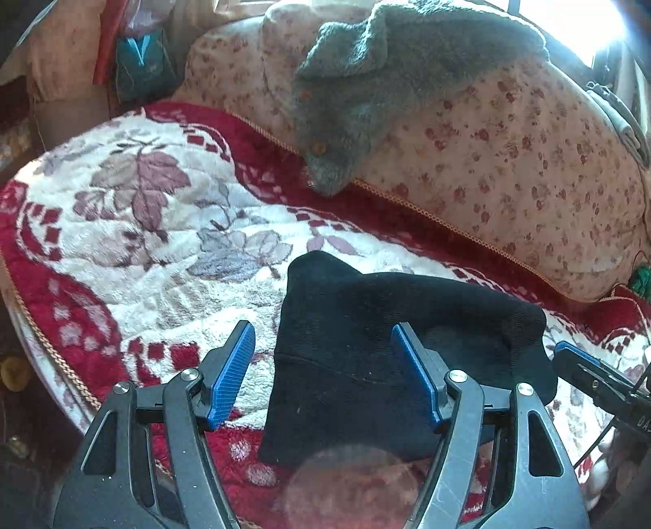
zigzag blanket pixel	No zigzag blanket visible.
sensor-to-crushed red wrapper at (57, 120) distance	Not in this picture.
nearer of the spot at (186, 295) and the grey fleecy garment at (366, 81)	The spot at (186, 295).
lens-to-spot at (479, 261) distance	405 mm.
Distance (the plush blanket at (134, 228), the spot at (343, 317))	268 mm.
